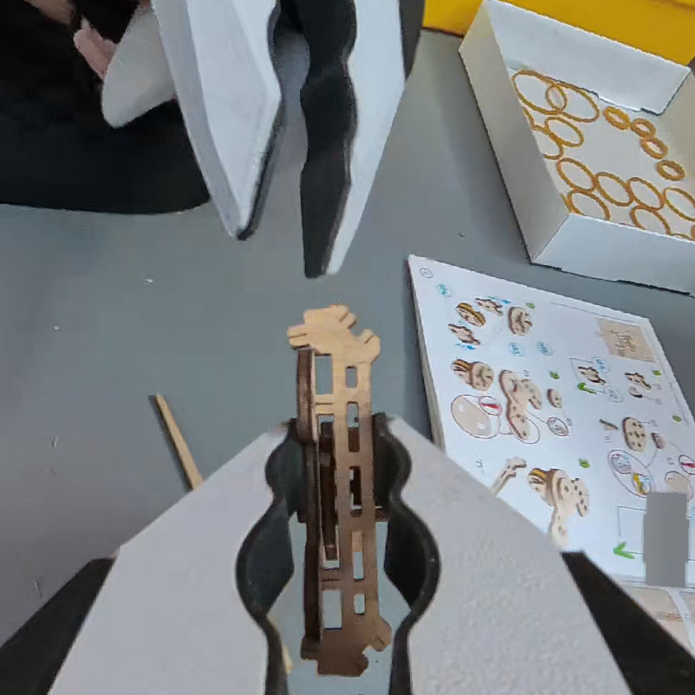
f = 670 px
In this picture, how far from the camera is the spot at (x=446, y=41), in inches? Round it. Maybe 19 in.
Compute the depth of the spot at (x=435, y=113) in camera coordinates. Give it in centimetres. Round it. I'd say 42 cm.
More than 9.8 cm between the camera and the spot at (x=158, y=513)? Yes
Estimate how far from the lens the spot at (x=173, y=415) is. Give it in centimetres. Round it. It's about 23 cm away.
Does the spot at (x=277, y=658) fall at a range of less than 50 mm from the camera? No
